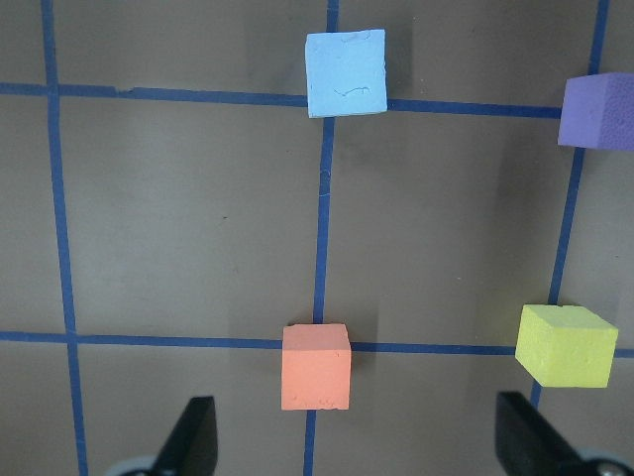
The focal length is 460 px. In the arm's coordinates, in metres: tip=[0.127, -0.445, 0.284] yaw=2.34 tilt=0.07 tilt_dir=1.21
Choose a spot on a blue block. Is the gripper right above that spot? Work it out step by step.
Blue block: at (344, 61)
Where the gripper would land: (322, 245)
Error right in the image ≈ 0.018 m
Error up in the image ≈ 0.157 m
Image right, in the arm's axes = (cos(yaw), sin(yaw)) = (cos(2.34), sin(2.34)) = (-0.696, 0.718)
Image up, in the arm's axes = (-sin(yaw), cos(yaw)) = (-0.718, -0.696)
Move = error right * image right + error up * image up = 0.018 * (-0.696, 0.718) + 0.157 * (-0.718, -0.696) = (-0.125, -0.096) m
Goal = tip + move = (0.127, -0.445) + (-0.125, -0.096) = (0.002, -0.541) m
Distance to move = sqrt((-0.125)^2 + (-0.096)^2) = 0.158 m
Lined up (within 0.02 m)? 0.158 >= 0.02, so no
